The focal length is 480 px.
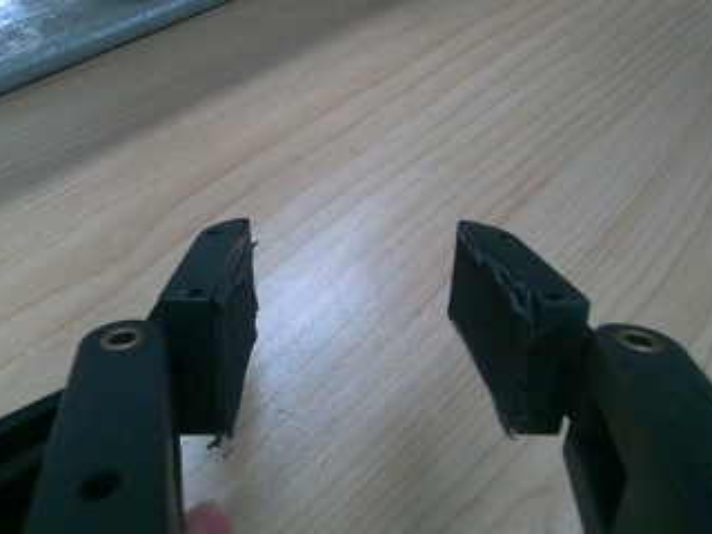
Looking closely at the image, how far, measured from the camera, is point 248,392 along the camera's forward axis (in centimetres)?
12.3

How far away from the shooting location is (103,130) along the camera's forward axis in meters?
0.158

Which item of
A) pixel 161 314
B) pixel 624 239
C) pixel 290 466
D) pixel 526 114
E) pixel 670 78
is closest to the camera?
pixel 161 314

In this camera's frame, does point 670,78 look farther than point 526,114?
Yes

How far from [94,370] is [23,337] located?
0.075m

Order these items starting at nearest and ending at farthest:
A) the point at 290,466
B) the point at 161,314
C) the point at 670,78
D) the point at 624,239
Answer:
the point at 161,314, the point at 290,466, the point at 624,239, the point at 670,78

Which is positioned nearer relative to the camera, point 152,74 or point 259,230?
point 259,230

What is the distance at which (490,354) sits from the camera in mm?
92

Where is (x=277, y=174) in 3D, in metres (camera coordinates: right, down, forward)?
(-0.027, -0.031, 0.161)

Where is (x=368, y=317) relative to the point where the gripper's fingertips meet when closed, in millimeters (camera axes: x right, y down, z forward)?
(6, 19, 32)

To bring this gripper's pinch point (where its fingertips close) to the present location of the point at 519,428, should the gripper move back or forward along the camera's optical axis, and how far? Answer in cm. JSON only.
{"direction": "back", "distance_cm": 2.2}

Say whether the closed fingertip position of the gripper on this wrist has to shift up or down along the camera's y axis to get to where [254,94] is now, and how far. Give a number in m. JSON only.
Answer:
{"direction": "up", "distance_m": 0.060}

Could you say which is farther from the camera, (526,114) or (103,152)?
(526,114)

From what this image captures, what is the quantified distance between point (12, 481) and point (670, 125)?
246 mm

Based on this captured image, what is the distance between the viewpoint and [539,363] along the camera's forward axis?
0.080 metres

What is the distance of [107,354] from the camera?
0.222 ft

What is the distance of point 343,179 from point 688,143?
0.479 feet

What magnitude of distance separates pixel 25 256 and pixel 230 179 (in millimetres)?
64

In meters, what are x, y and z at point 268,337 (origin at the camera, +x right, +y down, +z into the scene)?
(-0.024, 0.019, 0.132)

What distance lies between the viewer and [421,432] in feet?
0.413

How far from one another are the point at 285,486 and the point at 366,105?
13.6 cm

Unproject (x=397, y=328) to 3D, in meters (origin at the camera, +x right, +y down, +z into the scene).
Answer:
(0.011, 0.018, 0.140)

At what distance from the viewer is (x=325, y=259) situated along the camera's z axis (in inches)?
5.80

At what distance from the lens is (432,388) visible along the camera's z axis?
133mm

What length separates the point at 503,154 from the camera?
0.602 ft

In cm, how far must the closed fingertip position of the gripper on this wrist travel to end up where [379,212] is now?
5.5
